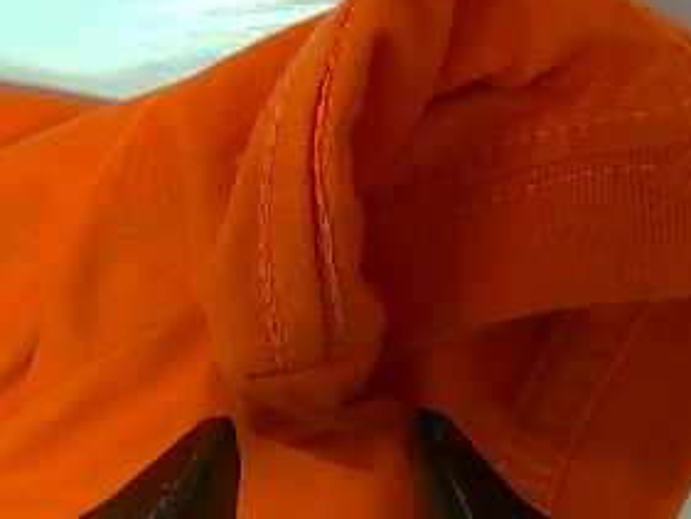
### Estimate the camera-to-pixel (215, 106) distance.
143 mm

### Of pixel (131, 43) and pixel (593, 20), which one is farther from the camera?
pixel (131, 43)

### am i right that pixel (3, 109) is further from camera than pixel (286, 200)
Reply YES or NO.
YES

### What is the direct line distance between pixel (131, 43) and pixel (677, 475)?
112 mm

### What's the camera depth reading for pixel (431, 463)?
121 mm

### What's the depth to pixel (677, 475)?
141 mm

